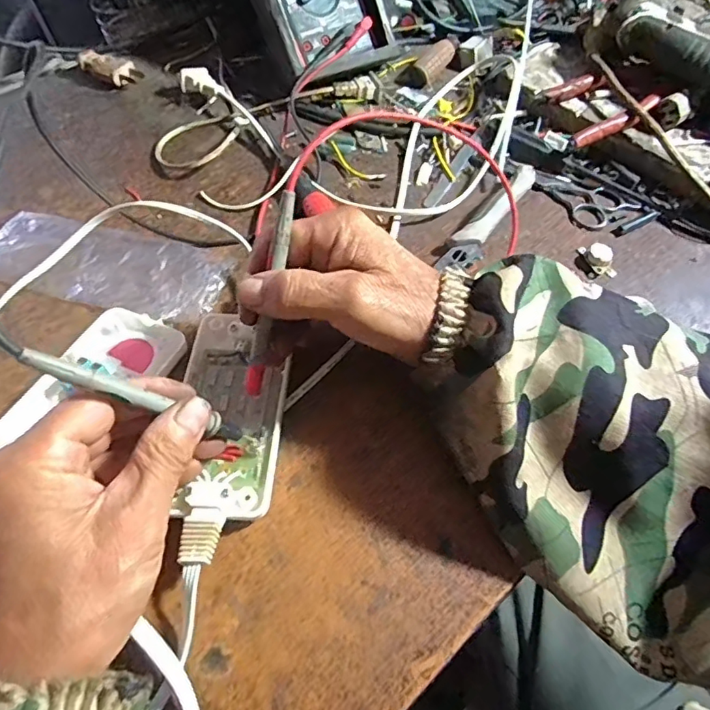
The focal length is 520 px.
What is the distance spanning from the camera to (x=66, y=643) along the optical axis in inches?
7.77

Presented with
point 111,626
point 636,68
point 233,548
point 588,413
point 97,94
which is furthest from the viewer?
point 97,94

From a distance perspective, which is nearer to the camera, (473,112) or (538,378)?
(538,378)

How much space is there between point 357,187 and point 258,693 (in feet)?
1.117

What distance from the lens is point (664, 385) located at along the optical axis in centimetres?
25.1

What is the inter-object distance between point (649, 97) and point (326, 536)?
428 mm

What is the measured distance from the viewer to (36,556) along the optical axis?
0.669 ft

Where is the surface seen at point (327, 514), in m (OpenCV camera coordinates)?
(-0.014, 0.087, 0.296)

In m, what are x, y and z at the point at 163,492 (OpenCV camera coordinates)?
(-0.081, 0.058, 0.233)

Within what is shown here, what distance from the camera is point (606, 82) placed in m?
0.415

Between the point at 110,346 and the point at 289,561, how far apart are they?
0.177 meters

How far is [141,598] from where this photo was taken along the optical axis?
0.219 metres

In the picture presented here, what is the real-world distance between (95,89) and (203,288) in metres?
0.293

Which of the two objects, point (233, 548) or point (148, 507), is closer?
point (148, 507)

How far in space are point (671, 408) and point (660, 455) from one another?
0.084 feet

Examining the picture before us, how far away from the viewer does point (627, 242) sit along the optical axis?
0.383 metres

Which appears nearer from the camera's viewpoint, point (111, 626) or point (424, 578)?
point (111, 626)

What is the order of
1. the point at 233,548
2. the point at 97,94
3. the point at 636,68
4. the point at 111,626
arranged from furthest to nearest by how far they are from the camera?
the point at 97,94 > the point at 636,68 > the point at 233,548 > the point at 111,626

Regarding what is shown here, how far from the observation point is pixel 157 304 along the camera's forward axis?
0.356m

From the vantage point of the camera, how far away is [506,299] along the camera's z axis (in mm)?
250

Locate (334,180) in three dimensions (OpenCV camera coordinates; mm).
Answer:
(-17, -146, 426)

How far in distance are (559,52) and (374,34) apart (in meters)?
0.180

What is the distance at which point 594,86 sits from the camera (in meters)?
0.427
